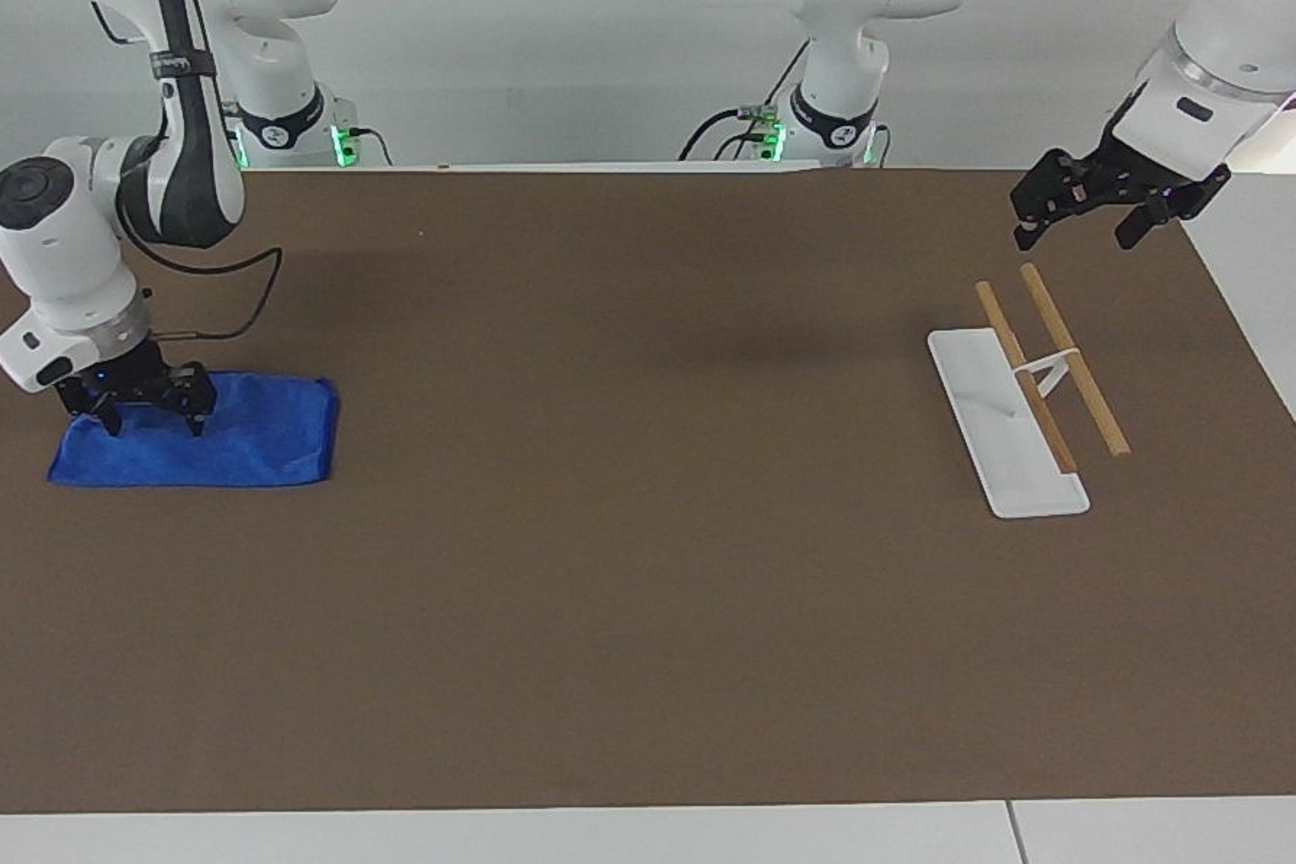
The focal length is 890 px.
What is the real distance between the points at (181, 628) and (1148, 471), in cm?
103.9
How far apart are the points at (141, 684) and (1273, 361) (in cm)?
131.8
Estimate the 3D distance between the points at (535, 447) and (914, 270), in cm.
54.8
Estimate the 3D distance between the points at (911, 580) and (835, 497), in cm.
11.1
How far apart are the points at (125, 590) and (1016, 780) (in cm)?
86.0
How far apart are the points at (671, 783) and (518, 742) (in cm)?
14.2
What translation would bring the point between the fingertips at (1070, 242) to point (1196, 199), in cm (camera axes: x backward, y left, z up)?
6.4, -6.3, 2.7
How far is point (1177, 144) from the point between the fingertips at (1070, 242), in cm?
21.0
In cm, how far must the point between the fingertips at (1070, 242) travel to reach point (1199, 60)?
22.3
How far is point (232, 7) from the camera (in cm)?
111.9
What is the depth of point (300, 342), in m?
1.068
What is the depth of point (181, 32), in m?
0.773
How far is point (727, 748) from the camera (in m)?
0.811
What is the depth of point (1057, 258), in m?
1.167
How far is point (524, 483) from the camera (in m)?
0.965
